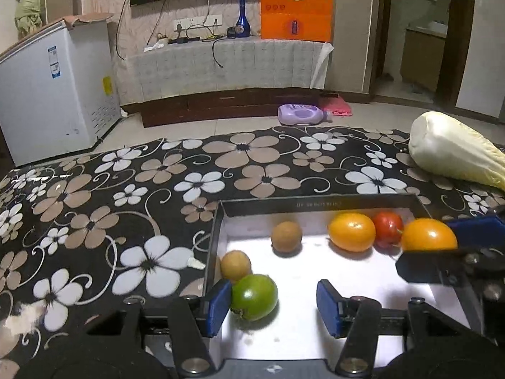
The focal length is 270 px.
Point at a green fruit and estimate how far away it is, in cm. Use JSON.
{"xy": [254, 295], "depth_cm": 16.5}
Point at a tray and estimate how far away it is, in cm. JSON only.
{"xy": [292, 332], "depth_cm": 17.2}
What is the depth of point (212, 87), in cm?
143.3
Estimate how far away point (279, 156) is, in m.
0.347
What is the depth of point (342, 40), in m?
1.609
